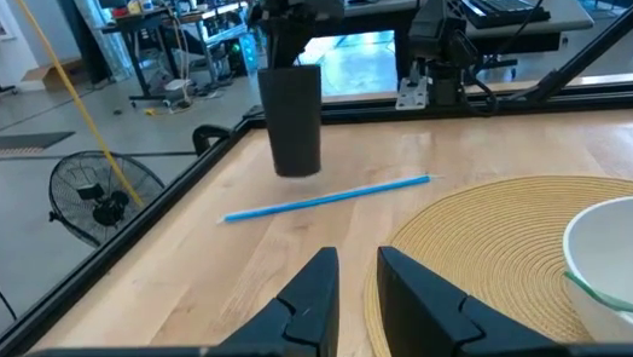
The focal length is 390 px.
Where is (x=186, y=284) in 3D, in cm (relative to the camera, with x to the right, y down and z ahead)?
(-13.1, 10.8, 39.2)

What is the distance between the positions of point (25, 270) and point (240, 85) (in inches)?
123.21

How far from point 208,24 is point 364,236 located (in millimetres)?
5084

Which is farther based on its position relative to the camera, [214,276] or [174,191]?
[174,191]

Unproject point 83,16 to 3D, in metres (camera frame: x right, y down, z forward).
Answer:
(-2.634, -1.833, 4.467)

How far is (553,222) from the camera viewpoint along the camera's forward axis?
1.260ft

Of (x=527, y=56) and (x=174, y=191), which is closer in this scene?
(x=174, y=191)

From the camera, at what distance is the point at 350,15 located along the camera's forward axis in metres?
1.043

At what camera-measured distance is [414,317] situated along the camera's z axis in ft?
0.243

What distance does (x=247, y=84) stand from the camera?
4641 mm

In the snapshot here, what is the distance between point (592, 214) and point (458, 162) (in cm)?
24.9

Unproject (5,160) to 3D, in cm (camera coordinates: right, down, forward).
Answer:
(-289.1, -16.8, 362.1)

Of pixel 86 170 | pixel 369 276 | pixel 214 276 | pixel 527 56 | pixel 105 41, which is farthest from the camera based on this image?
pixel 105 41

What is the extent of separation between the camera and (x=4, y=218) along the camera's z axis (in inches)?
100.59

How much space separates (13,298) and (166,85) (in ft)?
10.390

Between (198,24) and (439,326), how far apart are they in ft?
17.006

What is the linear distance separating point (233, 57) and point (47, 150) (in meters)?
2.408

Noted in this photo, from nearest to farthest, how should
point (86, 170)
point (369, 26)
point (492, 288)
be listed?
point (492, 288), point (369, 26), point (86, 170)

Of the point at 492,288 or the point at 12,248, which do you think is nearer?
the point at 492,288

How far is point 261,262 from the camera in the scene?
40.7 cm

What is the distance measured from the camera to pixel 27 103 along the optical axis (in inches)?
200.79

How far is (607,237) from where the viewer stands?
11.08 inches

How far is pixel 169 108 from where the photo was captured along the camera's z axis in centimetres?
426.2
